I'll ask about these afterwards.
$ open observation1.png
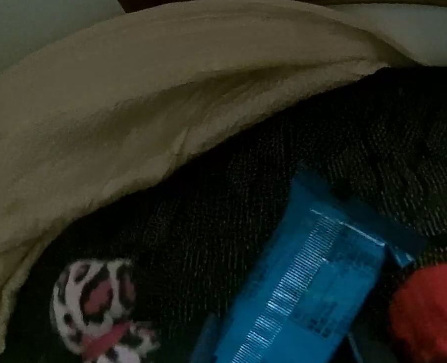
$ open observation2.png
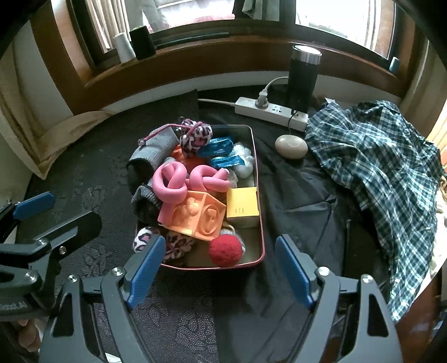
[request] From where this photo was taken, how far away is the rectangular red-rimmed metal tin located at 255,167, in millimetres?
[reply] 256 millimeters
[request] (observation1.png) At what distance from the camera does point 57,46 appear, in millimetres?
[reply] 154 millimeters
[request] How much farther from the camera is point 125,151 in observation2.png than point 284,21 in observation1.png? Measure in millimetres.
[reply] 240 millimeters
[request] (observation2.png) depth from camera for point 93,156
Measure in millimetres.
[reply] 400 millimeters
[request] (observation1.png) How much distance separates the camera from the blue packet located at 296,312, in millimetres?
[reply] 95 millimeters
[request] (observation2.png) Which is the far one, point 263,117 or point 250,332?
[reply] Point 263,117
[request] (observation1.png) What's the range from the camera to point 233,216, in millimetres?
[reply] 155 millimeters
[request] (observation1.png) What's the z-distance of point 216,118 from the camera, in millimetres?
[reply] 167 millimeters
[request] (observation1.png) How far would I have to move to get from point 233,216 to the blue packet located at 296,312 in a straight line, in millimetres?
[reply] 68 millimeters
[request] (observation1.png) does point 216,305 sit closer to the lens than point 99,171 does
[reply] Yep
